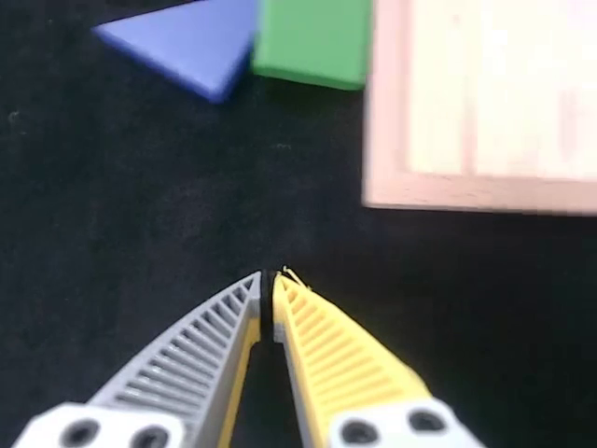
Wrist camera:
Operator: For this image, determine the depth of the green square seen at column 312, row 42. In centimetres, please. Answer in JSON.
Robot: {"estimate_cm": 13.6}
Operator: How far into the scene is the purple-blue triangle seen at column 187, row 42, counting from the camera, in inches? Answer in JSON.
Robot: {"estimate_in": 5.4}
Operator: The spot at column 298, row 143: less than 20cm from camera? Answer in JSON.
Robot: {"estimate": true}
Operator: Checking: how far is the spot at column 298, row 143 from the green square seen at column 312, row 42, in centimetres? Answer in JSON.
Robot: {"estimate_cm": 3.2}
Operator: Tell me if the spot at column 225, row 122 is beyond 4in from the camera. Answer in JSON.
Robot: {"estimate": true}
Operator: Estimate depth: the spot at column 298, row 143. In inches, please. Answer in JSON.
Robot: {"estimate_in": 5.5}
